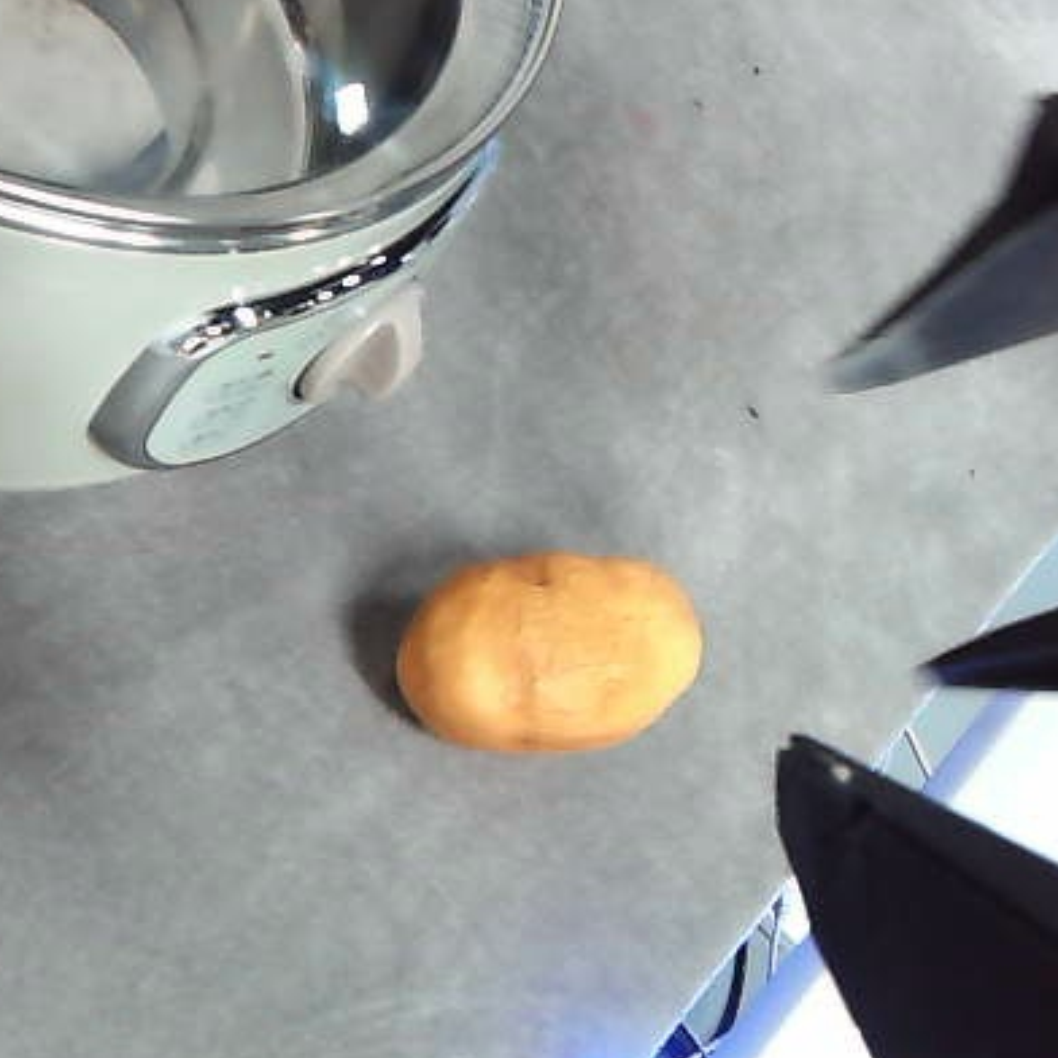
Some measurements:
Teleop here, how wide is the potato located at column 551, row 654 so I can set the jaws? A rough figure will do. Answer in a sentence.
I'd put it at 6cm.
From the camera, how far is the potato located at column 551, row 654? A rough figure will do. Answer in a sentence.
Its depth is about 35cm.
